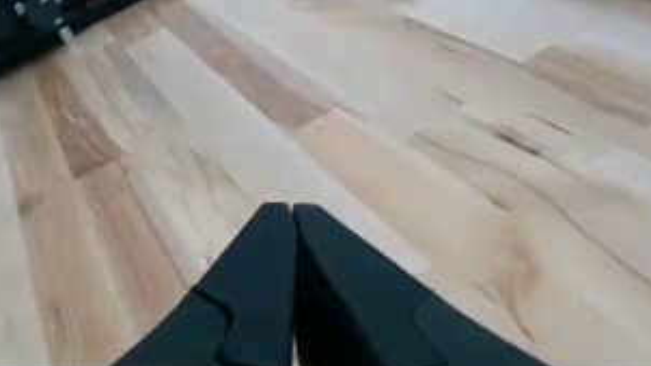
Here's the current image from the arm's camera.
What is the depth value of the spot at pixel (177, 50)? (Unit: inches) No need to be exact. 23 in
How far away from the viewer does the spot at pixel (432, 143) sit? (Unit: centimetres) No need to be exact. 39 cm
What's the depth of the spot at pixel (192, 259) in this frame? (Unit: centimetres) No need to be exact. 37 cm
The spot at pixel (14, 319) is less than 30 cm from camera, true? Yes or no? no
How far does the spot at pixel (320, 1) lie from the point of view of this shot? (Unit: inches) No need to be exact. 23 in
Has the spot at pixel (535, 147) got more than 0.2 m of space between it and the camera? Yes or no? yes
